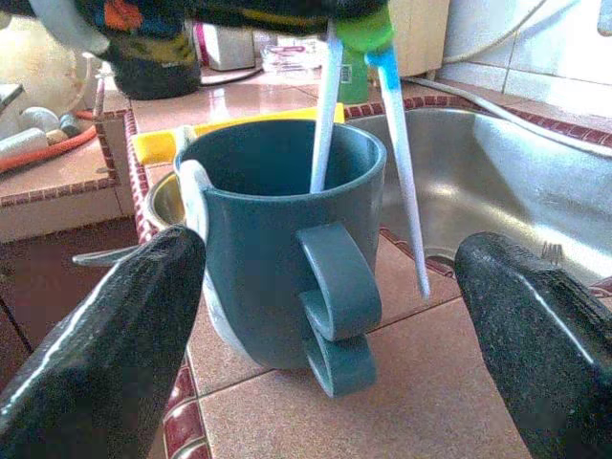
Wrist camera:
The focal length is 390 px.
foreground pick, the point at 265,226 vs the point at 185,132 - the point at 265,226
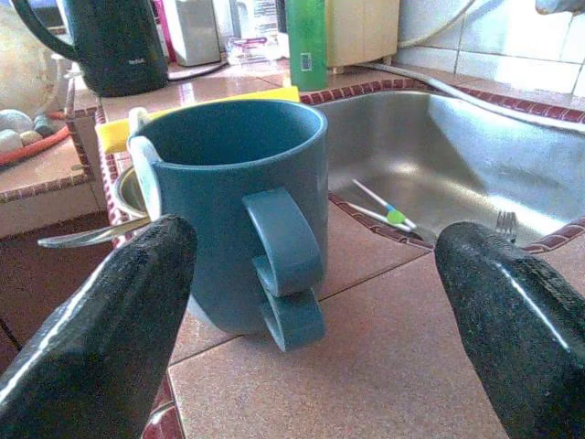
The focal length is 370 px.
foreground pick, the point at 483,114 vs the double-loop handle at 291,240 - the double-loop handle at 291,240
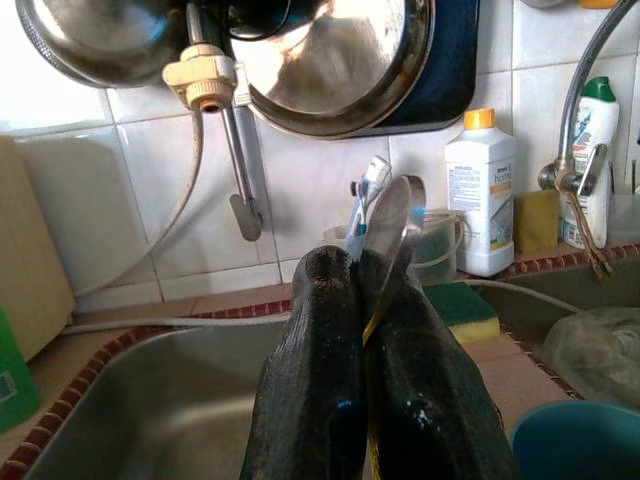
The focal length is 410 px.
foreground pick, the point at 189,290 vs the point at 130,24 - the point at 130,24
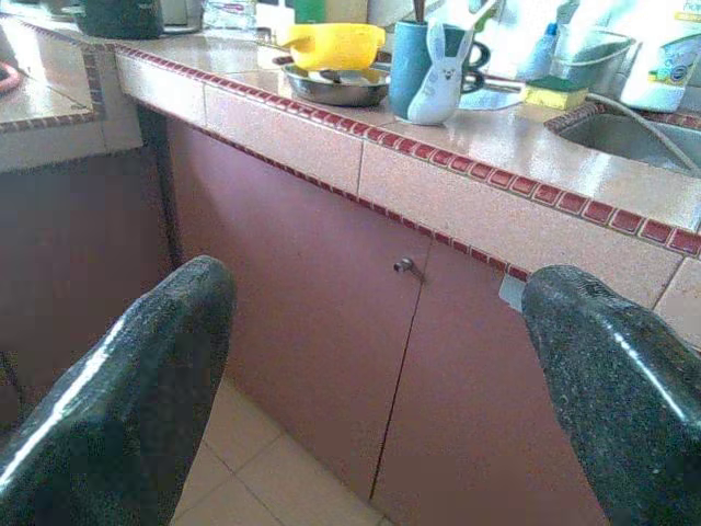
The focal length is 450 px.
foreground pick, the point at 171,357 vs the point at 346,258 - the point at 171,357
